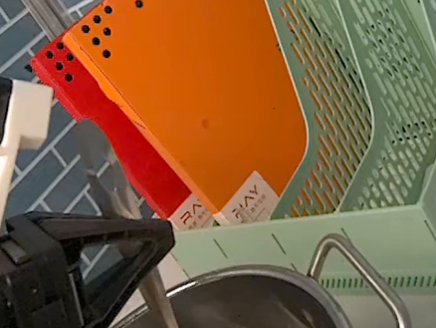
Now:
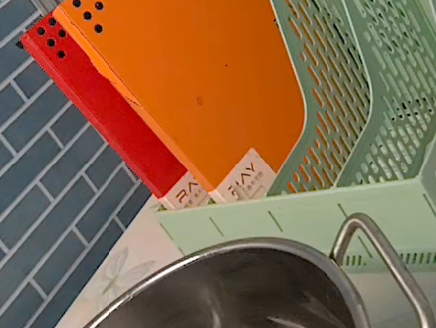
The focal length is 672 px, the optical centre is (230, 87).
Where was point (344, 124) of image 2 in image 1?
[346, 148]
